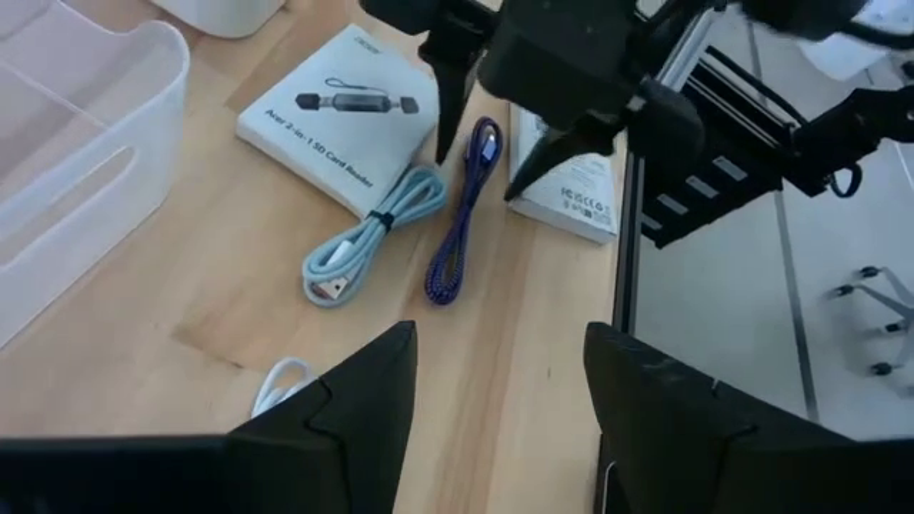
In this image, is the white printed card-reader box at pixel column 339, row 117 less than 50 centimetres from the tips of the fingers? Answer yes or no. yes
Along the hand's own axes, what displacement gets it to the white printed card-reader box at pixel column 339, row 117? 8.1 centimetres to the left, 4.3 centimetres up, 18.1 centimetres forward
